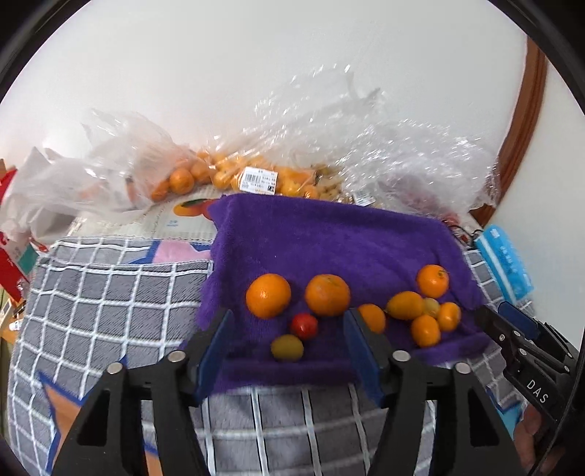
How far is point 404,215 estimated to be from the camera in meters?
0.303

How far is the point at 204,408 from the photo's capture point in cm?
13.7

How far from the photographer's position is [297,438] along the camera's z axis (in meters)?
0.133

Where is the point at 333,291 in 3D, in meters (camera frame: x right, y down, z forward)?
(0.040, 0.033, 0.196)

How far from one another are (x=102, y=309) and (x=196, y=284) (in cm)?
11.4

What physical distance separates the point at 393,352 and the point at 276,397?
0.123 meters

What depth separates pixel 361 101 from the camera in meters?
0.303

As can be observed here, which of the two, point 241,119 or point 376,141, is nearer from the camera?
point 376,141

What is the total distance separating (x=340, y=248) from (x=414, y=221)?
0.139 metres

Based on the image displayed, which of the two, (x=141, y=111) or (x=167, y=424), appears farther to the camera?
(x=141, y=111)

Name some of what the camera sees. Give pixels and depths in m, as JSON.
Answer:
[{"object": "small red round fruit", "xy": [304, 325], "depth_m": 0.180}, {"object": "small yellow-green round fruit", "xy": [287, 348], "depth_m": 0.165}]

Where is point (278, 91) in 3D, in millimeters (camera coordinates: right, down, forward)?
(-14, -221, 247)

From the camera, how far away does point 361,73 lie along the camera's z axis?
27.8 cm

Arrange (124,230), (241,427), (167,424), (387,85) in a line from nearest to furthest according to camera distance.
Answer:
(167,424)
(241,427)
(124,230)
(387,85)

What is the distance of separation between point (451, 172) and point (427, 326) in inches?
9.04

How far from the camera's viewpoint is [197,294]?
0.200 metres

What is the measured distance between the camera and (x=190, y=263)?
22.5 cm

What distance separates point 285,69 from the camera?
0.893ft
